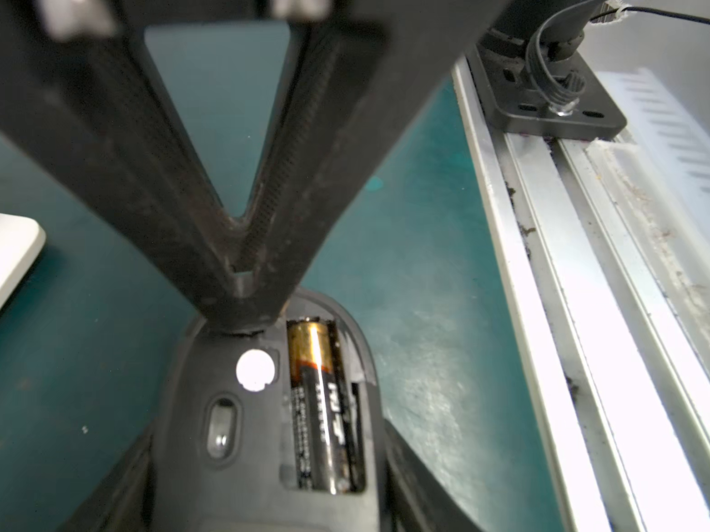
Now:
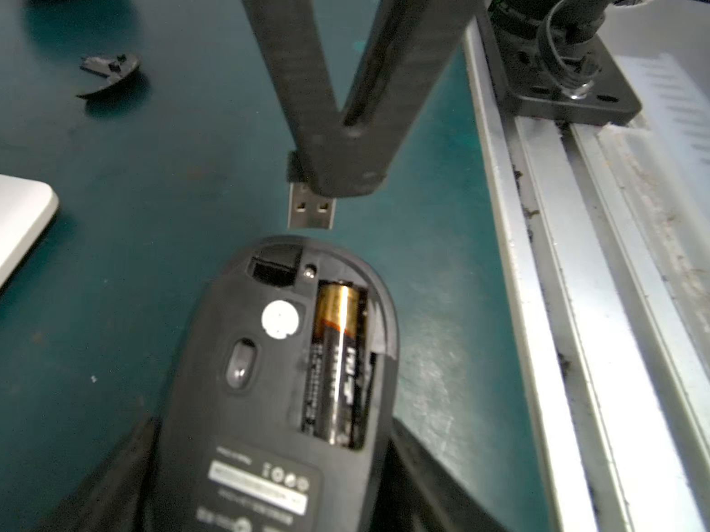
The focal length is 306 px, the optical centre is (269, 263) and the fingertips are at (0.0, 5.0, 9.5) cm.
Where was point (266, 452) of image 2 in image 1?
[266, 525]
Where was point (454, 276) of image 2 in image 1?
[456, 301]
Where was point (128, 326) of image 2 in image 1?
[121, 369]
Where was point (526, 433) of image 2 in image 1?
[542, 468]
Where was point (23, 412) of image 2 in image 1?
[8, 472]
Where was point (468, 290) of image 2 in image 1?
[471, 315]
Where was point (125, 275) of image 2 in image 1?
[117, 313]
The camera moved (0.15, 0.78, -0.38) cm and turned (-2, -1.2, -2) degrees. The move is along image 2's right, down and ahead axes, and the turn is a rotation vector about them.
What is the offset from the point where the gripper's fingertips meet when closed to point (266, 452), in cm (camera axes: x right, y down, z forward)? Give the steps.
Match in image 1: (266, 525)
Lens distortion: small
Corrected for the turn = (266, 525) rotated by (2, 1.2, 2) degrees = (264, 507)
Parallax in y = 507 - 452 = 55 px
Pixels from centre = 507 - 263 = 244 px
Depth = (focal length · move down - pixels from centre · move ahead) / parallax = (306 · 0.78 - 244 · (-0.38)) / 55 = (238.68 - (-92.72)) / 55 = 331.4 / 55 = 6.0 cm
Right of the camera ≈ -0.1 cm
Down from the camera ≈ 3.5 cm
Offset = (right, down, depth) - fingertips = (-0.1, 3.5, 6.0) - (0.0, 5.0, 9.5) = (-0.1, -1.5, -3.5) cm
Would the fingertips close on that exact spot? no
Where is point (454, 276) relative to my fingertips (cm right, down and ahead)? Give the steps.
Match in image 1: (456, 301)
Lens distortion: small
Corrected for the turn = (456, 301) rotated by (2, 1.2, 2) degrees = (463, 297)
Parallax in y = 297 - 276 = 21 px
Pixels from centre = 297 - 263 = 34 px
Depth = (focal length · move down - pixels from centre · move ahead) / parallax = (306 · 0.78 - 34 · (-0.38)) / 21 = (238.68 - (-12.92)) / 21 = 251.6 / 21 = 12.0 cm
Right of the camera = (x - centre x) · depth / focal length = (454 - 269) · 12.0 / 306 = 7.3 cm
Down from the camera = (y - centre y) · depth / focal length = (276 - 263) · 12.0 / 306 = 0.5 cm
Offset = (right, down, depth) - fingertips = (7.3, 0.5, 12.0) - (0.0, 5.0, 9.5) = (7.3, -4.5, 2.5) cm
Would the fingertips close on that exact spot? no
